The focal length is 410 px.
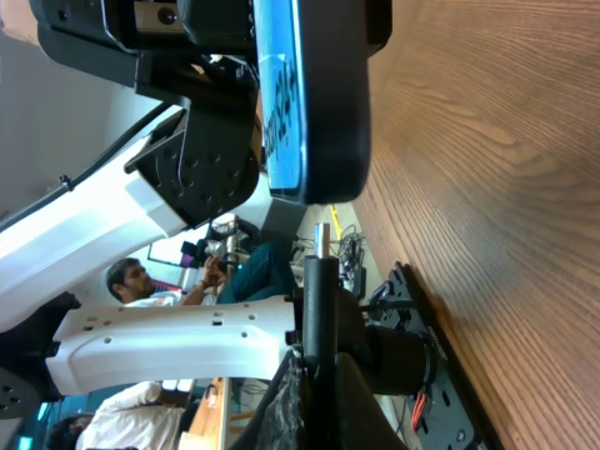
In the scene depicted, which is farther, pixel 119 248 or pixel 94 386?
pixel 94 386

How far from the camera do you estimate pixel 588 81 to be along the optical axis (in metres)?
0.33

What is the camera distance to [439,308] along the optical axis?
17.64 inches

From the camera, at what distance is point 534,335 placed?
0.32 metres

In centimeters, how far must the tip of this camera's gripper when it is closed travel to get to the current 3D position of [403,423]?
37.1

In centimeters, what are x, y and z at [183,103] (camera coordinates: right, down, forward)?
(-6.5, -6.8, 23.1)

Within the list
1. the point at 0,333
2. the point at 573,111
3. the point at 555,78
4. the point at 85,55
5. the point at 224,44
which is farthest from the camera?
the point at 555,78

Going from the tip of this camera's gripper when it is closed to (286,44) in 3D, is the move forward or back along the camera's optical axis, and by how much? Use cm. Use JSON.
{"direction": "back", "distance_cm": 4.7}

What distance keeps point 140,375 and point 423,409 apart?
257 mm

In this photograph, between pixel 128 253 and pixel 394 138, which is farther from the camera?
pixel 394 138

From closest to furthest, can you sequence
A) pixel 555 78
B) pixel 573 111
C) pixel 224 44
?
pixel 224 44
pixel 573 111
pixel 555 78

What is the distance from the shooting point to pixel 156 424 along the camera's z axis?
2.11m

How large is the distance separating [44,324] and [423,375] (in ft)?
1.09

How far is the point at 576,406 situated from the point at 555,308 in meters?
0.07

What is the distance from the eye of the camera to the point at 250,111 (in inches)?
9.13

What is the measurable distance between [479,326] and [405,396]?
10.0 cm

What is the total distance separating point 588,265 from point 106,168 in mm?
342

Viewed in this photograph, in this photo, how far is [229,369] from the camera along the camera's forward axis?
349 mm

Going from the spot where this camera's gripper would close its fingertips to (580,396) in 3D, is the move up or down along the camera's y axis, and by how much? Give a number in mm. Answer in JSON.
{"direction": "down", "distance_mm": 86}

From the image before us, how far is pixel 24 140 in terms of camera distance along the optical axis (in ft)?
12.76

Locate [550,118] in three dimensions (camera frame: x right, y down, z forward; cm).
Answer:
(23.5, -10.0, 36.1)

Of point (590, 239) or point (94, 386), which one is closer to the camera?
point (590, 239)

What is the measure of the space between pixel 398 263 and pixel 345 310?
7.31 inches

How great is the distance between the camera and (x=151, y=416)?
2.14 metres

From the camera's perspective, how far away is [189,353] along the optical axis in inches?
13.45

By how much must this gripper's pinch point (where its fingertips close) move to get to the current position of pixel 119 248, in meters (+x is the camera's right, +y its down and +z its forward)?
(-0.124, -0.019, 0.178)

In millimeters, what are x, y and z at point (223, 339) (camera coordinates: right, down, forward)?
(-63, 95, 343)
